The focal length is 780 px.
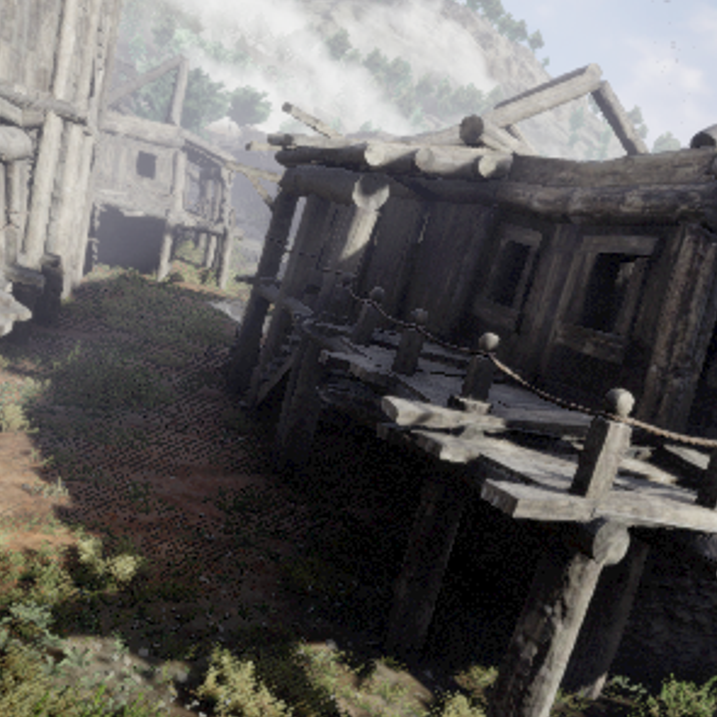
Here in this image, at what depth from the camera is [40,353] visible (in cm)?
1547

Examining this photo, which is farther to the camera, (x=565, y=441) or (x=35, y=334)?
(x=35, y=334)

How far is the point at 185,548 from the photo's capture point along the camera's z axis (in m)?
8.64

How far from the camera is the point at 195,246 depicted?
40.5 meters

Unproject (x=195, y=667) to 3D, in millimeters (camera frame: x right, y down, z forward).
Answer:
(-1384, 2643, 6522)

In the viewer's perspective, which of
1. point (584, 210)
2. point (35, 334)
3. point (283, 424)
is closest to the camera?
point (584, 210)

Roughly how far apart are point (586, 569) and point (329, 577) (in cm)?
405

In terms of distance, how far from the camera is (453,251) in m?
13.3

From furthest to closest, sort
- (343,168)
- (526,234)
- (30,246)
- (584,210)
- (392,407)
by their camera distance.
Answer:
(30,246) > (343,168) > (526,234) > (584,210) > (392,407)

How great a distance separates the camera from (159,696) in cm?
573

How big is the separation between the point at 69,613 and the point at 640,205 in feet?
24.1

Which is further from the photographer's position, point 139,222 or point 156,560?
point 139,222

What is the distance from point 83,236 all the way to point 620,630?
63.5 feet

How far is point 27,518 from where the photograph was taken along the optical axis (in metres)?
8.42

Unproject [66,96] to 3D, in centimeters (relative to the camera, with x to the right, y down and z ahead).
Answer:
(-583, -522, 1611)

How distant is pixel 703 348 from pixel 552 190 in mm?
3707

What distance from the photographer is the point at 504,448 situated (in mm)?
7080

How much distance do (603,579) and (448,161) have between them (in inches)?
262

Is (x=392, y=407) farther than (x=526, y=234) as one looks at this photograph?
No

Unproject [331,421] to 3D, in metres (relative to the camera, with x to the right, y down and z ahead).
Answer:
(-0.52, 1.29, 15.45)

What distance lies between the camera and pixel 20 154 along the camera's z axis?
578 inches

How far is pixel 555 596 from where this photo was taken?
5.45 m

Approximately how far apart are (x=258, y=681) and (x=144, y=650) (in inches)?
40.0
